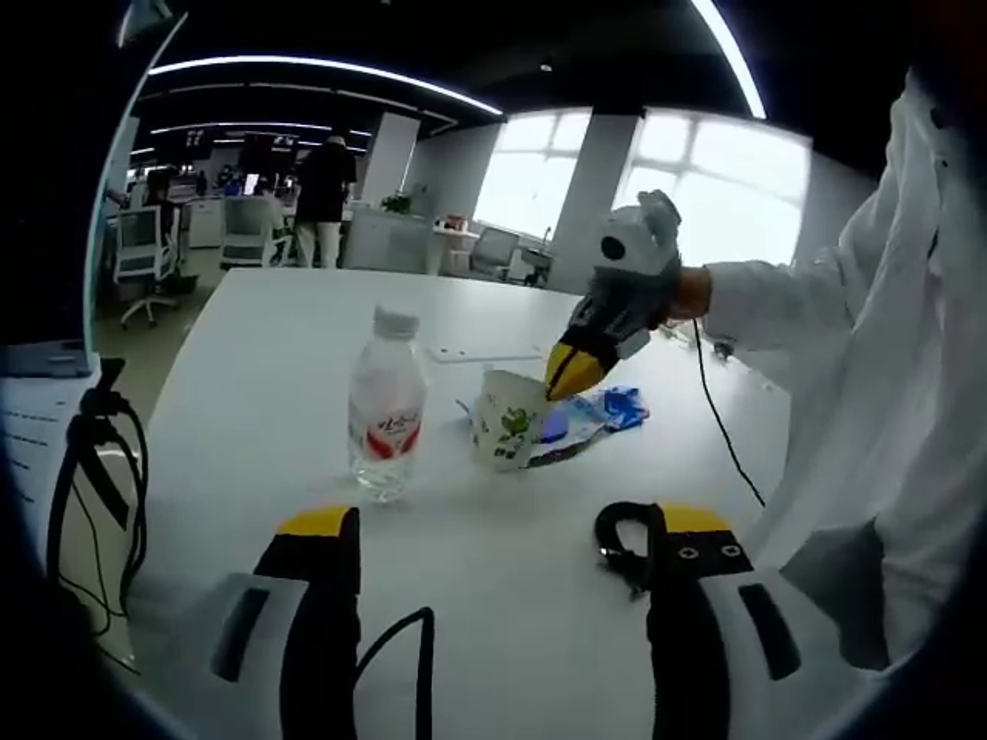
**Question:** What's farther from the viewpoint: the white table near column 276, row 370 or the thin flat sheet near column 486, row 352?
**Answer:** the thin flat sheet

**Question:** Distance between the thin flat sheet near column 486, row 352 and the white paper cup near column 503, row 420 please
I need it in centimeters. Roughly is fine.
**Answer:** 38 cm

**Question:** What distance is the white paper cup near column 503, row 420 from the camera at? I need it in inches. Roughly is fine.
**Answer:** 10 in

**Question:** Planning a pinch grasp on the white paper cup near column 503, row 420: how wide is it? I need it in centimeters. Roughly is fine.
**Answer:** 6 cm

